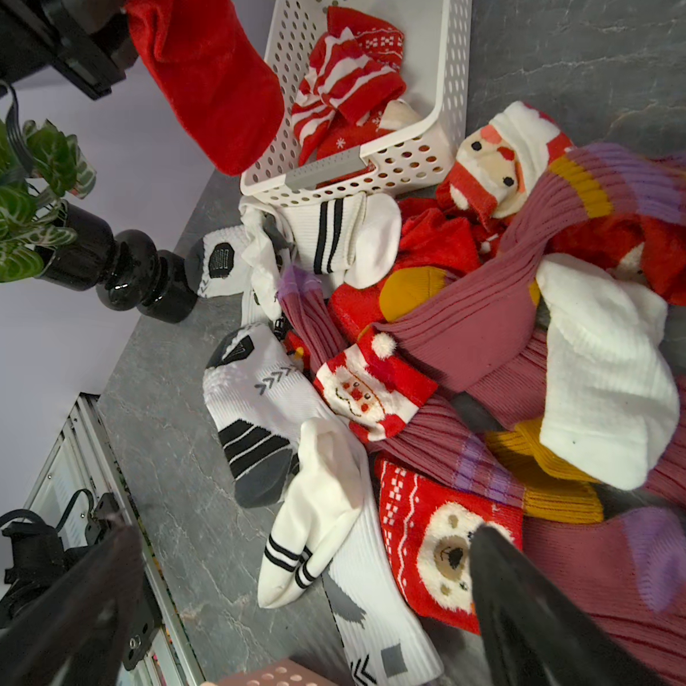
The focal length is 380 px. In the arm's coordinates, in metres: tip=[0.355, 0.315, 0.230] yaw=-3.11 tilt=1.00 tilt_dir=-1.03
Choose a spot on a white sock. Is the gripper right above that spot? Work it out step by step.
White sock: at (613, 401)
Going straight down, the gripper lands at: (486, 517)
Error right in the picture ≈ 0.073 m
Error up in the picture ≈ 0.056 m
Picture right, in the arm's axes = (cos(yaw), sin(yaw)) = (cos(-3.11), sin(-3.11)) = (-1.000, -0.032)
Picture up, in the arm's axes = (-sin(yaw), cos(yaw)) = (0.032, -1.000)
Move = error right × picture right + error up × picture up = 0.073 × (-1.000, -0.032) + 0.056 × (0.032, -1.000) = (-0.071, -0.058) m
New position = tip + move = (0.355, 0.315) + (-0.071, -0.058) = (0.284, 0.257) m
Length of the move = √((-0.071)² + (-0.058)²) = 0.092 m
Lined up (within 0.02 m)? 0.092 ≥ 0.02, so no
